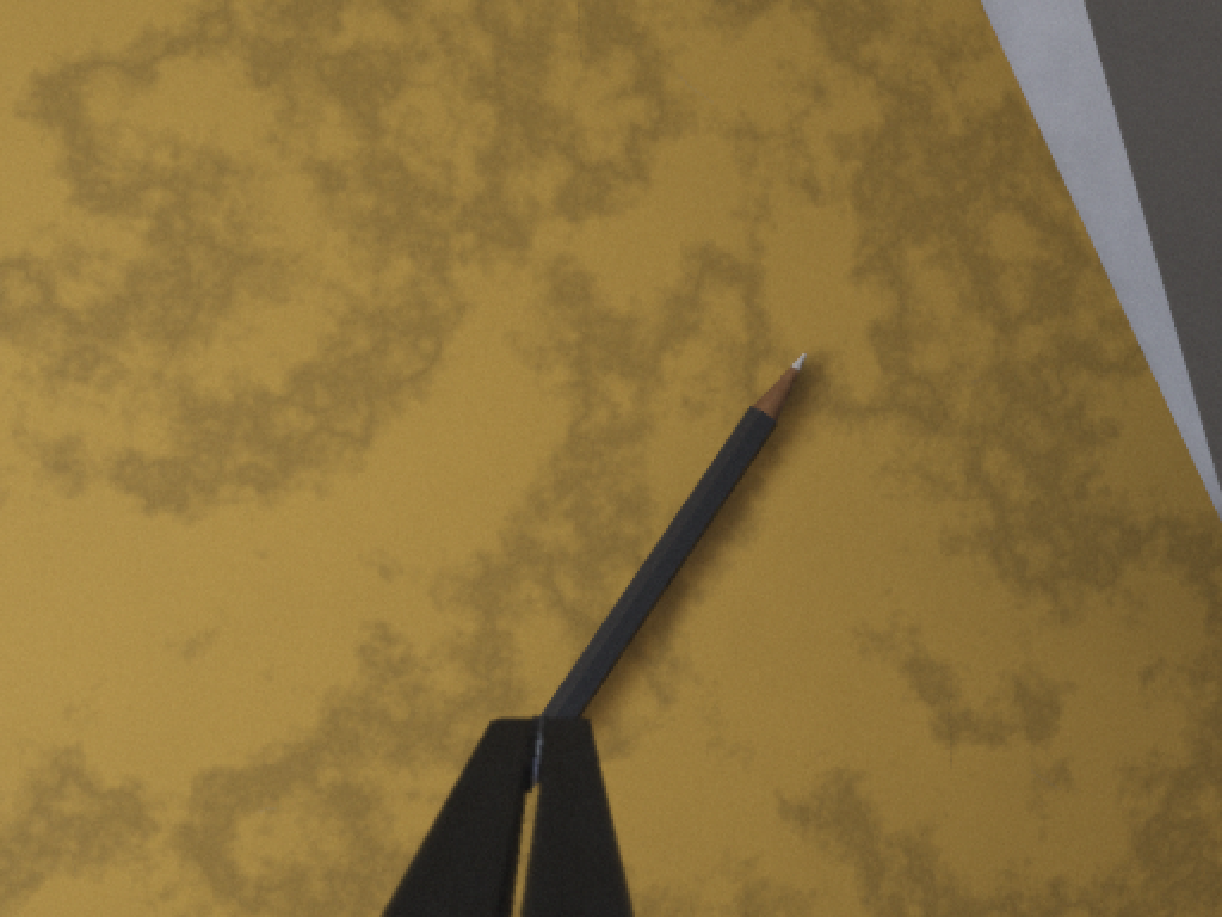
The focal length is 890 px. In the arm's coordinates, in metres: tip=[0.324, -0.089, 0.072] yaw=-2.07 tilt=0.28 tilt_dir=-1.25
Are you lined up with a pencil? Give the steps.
Pencil: at (669, 552)
Going straight down, the gripper lands at: (491, 599)
Error right in the picture ≈ 0.049 m
Error up in the picture ≈ 0.013 m
Picture right, in the arm's axes = (cos(yaw), sin(yaw)) = (cos(-2.07), sin(-2.07)) = (-0.479, -0.878)
Picture up, in the arm's axes = (-sin(yaw), cos(yaw)) = (0.878, -0.479)
Move = error right × picture right + error up × picture up = 0.049 × (-0.479, -0.878) + 0.013 × (0.878, -0.479) = (-0.012, -0.049) m
New position = tip + move = (0.324, -0.089) + (-0.012, -0.049) = (0.312, -0.138) m
Distance to move = √((-0.012)² + (-0.049)²) = 0.050 m
Lined up (within 0.02 m)? 0.050 ≥ 0.02, so no
